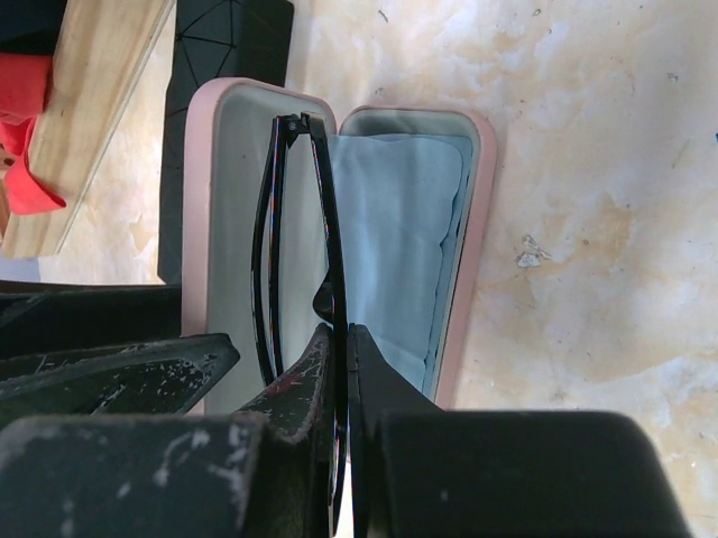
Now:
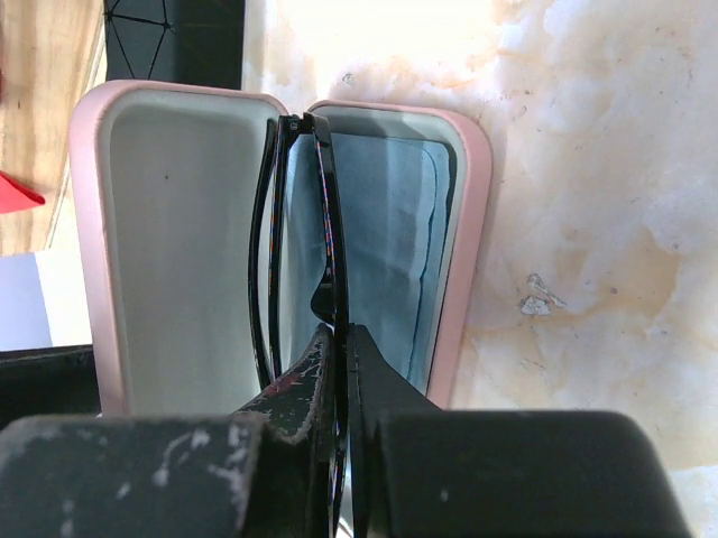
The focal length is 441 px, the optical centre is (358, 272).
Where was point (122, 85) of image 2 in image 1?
[230, 81]
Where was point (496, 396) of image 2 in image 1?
[497, 337]
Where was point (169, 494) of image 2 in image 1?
on the gripper
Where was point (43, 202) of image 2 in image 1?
[64, 205]
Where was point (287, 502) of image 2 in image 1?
on the gripper
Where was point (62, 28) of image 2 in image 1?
[113, 48]
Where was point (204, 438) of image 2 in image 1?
on the gripper
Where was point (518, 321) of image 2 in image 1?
[515, 273]
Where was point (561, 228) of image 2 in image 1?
[547, 198]
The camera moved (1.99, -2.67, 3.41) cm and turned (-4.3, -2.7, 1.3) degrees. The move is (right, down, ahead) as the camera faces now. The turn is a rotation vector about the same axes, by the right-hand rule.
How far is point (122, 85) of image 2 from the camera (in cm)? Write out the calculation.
In image 1: (230, 81)
Lens distortion: small
With the camera's turn undone = (230, 81) rotated by (4.3, 2.7, -1.3) degrees = (243, 46)
Parallax in x = 243 − 122 = 121 px
Pixels from centre = 243 − 358 = -115 px
Depth = (focal length × move right − pixels from centre × move ahead) / parallax = (441 × 1.99 − (-115) × 3.41) / 121 = (877.59 − (-392.15)) / 121 = 1269.74 / 121 = 10.5 cm
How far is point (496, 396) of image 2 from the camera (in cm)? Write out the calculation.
In image 1: (497, 337)
Lens distortion: small
With the camera's turn undone = (497, 337) rotated by (4.3, 2.7, -1.3) degrees = (520, 301)
Parallax in y = 301 − 396 = -95 px
Pixels from centre = 301 − 272 = 29 px
Depth = (focal length × move down − pixels from centre × move ahead) / parallax = (441 × (-2.67) − 29 × 3.41) / (-95) = (-1177.47 − 98.89) / (-95) = -1276.36 / (-95) = 13.4 cm
